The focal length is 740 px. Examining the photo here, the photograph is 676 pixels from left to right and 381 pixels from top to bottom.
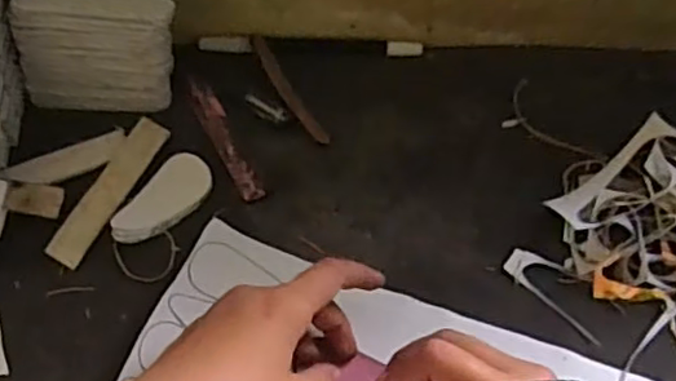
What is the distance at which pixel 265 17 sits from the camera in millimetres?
490

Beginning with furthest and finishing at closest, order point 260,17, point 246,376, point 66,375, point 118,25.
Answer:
point 260,17, point 118,25, point 66,375, point 246,376

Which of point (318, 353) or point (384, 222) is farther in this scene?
point (384, 222)

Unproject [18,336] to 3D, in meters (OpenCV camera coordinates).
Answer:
(-0.176, 0.080, 0.384)

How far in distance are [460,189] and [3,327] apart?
0.280m

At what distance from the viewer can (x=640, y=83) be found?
1.718ft

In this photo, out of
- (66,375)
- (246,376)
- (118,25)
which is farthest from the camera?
(118,25)

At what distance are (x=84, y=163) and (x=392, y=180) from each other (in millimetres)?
189

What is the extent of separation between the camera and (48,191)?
0.421 metres

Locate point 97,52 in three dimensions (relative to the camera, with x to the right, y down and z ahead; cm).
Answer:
(-14.1, -8.1, 42.7)

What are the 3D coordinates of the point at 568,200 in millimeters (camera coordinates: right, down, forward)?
(129, 7, 458)

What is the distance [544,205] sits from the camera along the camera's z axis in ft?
1.510

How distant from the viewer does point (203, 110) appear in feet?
1.566

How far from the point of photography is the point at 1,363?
0.374 meters

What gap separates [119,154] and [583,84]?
0.964ft

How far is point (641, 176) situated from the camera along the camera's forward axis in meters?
0.469

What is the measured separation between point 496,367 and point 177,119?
24.8 centimetres

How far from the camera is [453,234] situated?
452 millimetres

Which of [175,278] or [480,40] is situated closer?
[175,278]

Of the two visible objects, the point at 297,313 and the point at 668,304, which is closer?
the point at 297,313

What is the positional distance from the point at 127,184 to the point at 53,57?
0.087 m

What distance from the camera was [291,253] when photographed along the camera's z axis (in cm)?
43.1

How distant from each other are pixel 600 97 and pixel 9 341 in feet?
1.272
